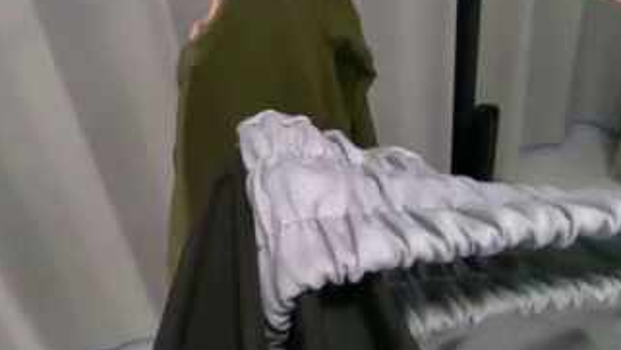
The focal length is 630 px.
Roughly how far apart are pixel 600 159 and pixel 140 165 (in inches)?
48.49

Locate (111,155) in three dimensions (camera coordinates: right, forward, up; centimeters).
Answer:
(-37.6, 114.0, 3.6)

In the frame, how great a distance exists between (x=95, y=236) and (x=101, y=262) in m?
0.071

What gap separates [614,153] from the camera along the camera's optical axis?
181.1cm

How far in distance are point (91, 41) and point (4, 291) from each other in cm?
50.4

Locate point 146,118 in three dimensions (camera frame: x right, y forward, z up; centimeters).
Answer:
(-31.2, 115.6, 10.6)

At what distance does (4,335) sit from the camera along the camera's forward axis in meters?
1.203

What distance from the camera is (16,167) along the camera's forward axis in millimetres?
1067

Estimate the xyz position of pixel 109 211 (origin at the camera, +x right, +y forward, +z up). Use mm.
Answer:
(-394, 1183, -72)

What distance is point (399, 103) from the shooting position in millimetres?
1479

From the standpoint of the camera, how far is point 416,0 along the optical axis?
1329mm

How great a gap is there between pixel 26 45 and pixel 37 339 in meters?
0.590

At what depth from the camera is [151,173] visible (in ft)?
4.027

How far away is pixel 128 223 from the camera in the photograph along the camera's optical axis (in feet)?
4.023

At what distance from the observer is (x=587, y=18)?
1.604 m

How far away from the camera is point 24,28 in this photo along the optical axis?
3.123 feet
